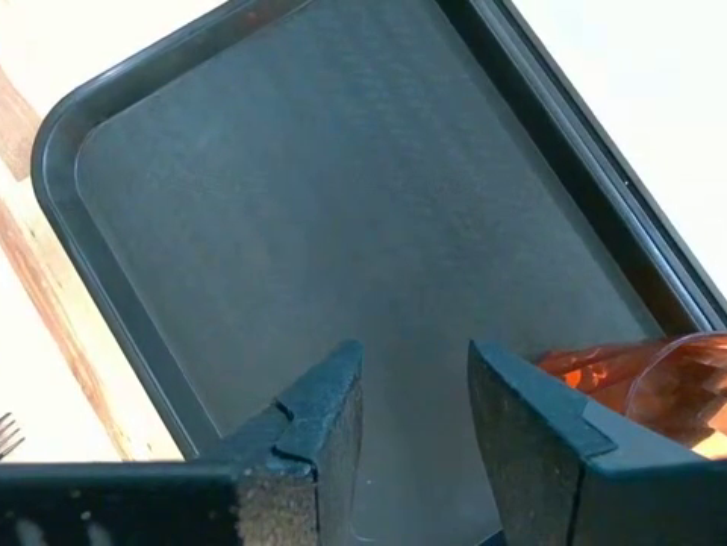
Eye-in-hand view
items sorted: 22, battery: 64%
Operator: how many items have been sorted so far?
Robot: 22 items
Operator: Could you estimate how far the black tray at <333, 197> is from the camera? Roughly is fine.
Robot: 38 centimeters
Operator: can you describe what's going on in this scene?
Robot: a dark tray sits at an angle on a light surface with some wood grain, and a see-through orange cup is lying at its lower right. the tips of a fork poke in at the left edge, and two dark gripper jaws reach in from the bottom.
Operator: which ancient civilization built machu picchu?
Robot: the inca
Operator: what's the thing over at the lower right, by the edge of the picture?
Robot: a clear orange cup
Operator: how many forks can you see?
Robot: just one
